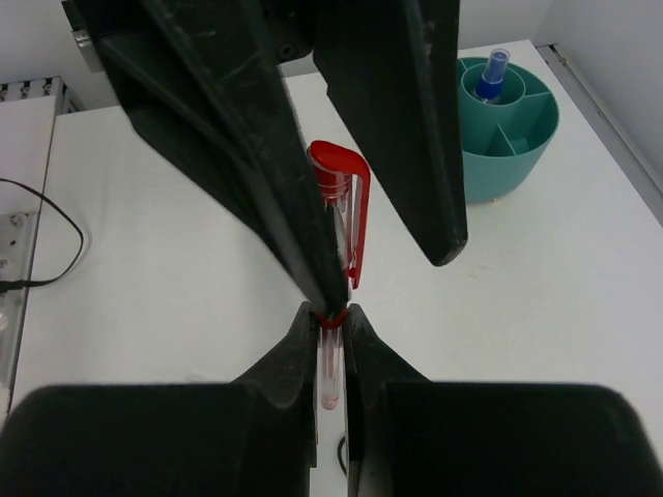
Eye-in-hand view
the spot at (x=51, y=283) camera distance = 431 millimeters
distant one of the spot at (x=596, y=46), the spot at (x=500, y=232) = the spot at (x=596, y=46)
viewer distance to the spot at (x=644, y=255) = 439 millimeters
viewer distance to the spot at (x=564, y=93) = 561 millimeters
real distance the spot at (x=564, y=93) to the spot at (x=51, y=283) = 684 millimeters
